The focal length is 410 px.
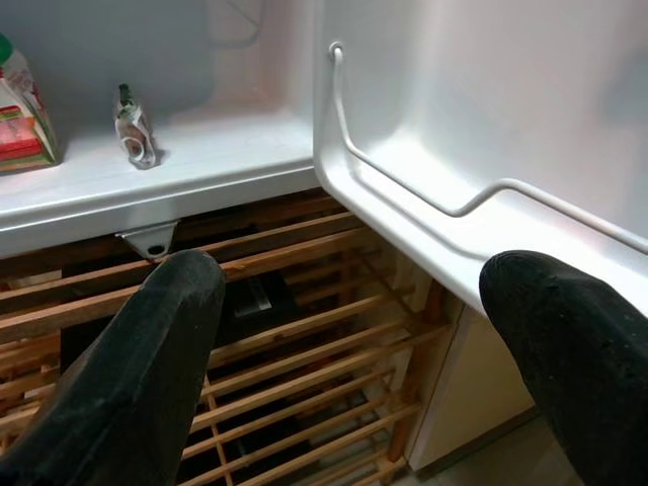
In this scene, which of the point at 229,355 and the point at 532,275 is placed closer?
the point at 532,275

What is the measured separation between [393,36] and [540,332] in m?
0.21

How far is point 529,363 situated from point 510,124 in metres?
0.17

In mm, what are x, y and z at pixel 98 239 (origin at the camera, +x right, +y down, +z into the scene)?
(-182, 0, 331)

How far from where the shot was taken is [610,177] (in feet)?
0.58

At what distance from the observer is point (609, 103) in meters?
0.17

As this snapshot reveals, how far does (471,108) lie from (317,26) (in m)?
0.10

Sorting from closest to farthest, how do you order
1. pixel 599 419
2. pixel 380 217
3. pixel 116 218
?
pixel 599 419, pixel 380 217, pixel 116 218

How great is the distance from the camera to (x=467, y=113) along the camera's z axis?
0.24 metres

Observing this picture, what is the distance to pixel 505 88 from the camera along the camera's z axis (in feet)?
0.70

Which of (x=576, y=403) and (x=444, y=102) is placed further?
(x=444, y=102)

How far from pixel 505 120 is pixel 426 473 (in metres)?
0.84

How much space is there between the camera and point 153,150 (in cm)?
35.0

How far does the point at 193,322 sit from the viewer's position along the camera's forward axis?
78 mm

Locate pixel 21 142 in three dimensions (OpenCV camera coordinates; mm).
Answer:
(-241, -79, 327)

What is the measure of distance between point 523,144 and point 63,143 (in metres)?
0.37

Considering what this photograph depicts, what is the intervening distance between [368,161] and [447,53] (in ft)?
0.27

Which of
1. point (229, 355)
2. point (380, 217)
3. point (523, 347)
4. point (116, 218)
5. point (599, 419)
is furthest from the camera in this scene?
point (229, 355)

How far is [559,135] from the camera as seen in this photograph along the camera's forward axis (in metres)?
0.19

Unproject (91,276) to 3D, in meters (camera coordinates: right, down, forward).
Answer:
(-0.170, 0.027, 0.300)

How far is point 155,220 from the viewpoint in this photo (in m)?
0.33

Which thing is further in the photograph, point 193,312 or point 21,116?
point 21,116

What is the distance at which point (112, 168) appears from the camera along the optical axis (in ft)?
1.08
